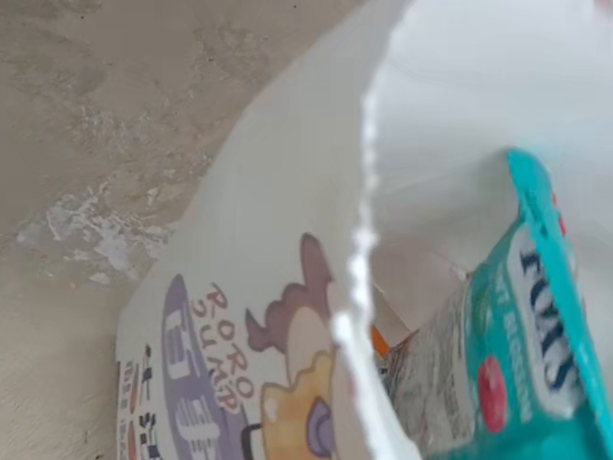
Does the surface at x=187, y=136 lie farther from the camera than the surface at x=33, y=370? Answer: yes
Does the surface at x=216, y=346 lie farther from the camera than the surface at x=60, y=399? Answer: no
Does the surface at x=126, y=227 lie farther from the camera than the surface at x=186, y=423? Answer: yes
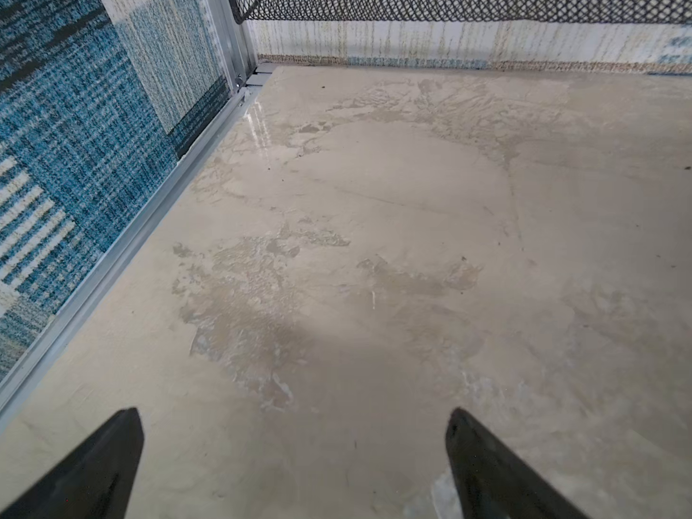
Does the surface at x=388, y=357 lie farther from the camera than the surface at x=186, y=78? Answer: no
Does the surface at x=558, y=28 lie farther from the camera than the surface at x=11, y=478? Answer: yes
